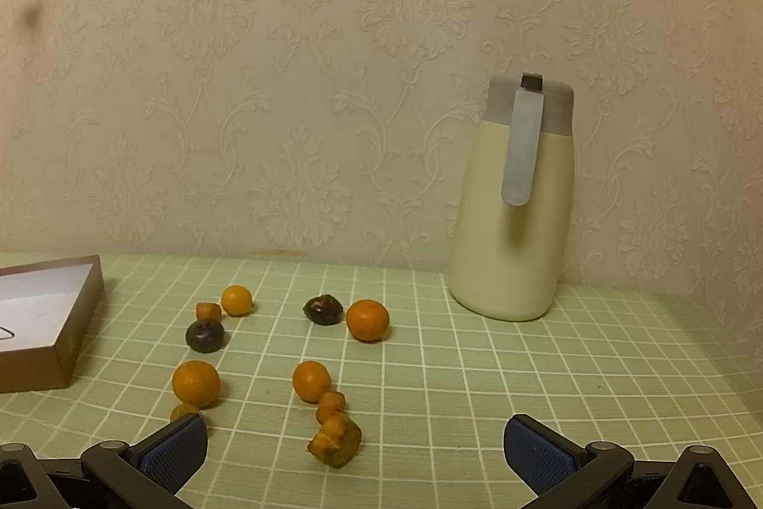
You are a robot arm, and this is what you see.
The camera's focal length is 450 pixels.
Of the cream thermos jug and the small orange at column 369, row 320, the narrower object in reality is the small orange.
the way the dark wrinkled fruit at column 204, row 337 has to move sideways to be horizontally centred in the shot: right.
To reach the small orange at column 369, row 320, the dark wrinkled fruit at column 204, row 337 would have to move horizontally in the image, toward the right.
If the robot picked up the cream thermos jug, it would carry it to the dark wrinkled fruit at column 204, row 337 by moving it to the left in the frame.
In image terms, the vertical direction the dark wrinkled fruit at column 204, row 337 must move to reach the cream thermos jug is up.
